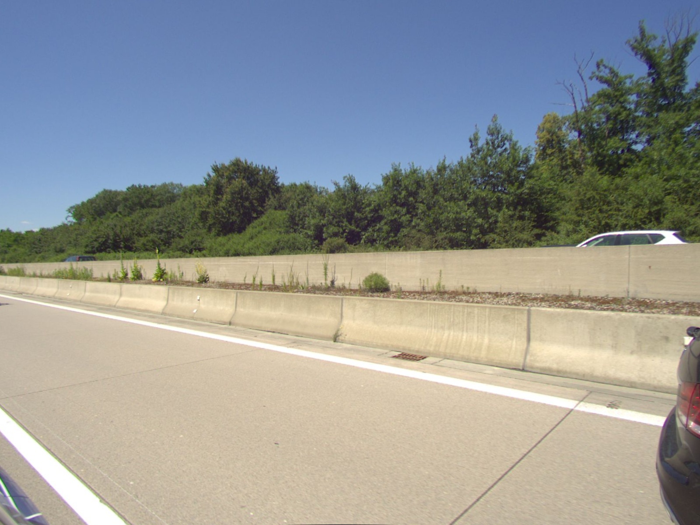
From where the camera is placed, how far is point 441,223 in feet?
122

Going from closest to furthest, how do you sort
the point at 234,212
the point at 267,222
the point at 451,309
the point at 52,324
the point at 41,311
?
the point at 451,309
the point at 52,324
the point at 41,311
the point at 267,222
the point at 234,212

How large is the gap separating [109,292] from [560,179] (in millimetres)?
35734

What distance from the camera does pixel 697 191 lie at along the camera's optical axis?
2555 cm

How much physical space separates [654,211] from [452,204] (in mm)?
13322

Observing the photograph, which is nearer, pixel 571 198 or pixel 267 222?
pixel 571 198

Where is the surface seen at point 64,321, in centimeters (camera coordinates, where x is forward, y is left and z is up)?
(1192, 785, -158)

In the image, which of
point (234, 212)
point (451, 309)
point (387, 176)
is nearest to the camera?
point (451, 309)

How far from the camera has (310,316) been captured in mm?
8910

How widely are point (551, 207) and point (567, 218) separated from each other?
6.56 ft

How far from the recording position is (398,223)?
4073cm

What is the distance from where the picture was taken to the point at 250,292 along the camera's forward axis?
40.3 feet

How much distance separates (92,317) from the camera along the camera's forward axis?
495 inches

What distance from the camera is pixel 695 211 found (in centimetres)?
2499

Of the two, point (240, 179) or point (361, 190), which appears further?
point (240, 179)

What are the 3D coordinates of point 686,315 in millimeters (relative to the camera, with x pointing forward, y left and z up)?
(2737, -2084, -317)

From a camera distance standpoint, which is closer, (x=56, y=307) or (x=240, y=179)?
(x=56, y=307)

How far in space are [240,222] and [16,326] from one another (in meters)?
53.8

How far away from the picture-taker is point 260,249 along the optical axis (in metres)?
47.9

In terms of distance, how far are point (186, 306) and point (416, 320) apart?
24.6 ft

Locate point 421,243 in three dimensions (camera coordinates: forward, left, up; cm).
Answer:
(3640, -592, 158)

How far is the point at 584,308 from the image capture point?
22.7 ft

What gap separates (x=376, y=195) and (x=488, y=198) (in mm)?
12914
